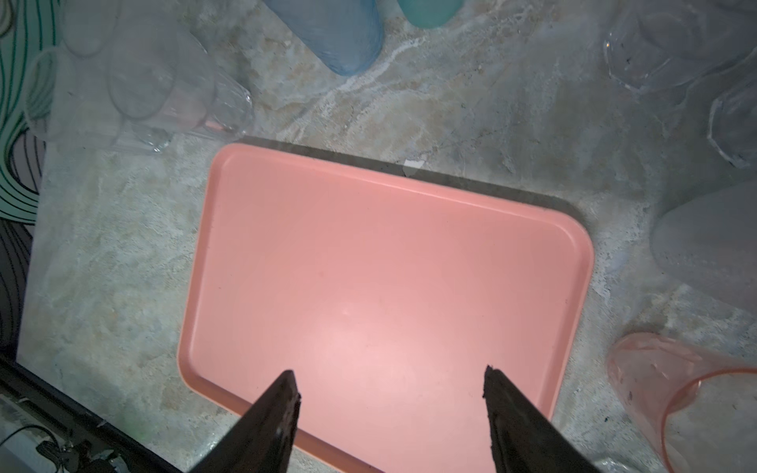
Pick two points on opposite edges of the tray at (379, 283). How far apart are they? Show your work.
True span ≈ 38.3 cm
Edge pixels: (190, 284), (564, 366)
Span in the image = sqrt((564 - 190)^2 + (366 - 284)^2) = 383 px
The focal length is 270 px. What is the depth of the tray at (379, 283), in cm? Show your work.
Depth = focal length * true span / span in the image = 270 * 38.3 / 383 = 27.0 cm
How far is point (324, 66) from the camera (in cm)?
27.6
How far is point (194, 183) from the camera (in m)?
0.319
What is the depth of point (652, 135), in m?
0.206
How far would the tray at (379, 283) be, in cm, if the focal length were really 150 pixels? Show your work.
Depth = focal length * true span / span in the image = 150 * 38.3 / 383 = 15.0 cm
